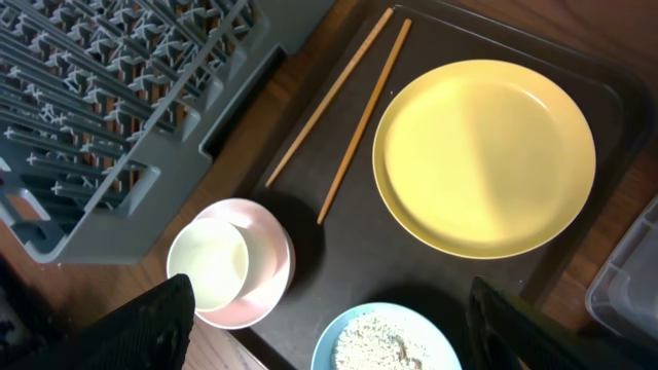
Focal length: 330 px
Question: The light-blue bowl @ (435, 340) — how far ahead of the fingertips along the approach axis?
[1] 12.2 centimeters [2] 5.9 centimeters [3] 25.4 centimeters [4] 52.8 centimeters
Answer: [1] 12.2 centimeters

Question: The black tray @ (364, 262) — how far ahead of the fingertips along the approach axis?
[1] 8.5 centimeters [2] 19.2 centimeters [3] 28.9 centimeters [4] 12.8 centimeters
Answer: [2] 19.2 centimeters

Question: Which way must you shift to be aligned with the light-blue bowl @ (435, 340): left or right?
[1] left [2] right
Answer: [2] right

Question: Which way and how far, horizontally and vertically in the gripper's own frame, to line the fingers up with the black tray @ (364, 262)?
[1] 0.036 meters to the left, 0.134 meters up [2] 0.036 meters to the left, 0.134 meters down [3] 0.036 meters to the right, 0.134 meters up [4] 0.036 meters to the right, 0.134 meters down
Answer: [4] 0.036 meters to the right, 0.134 meters down

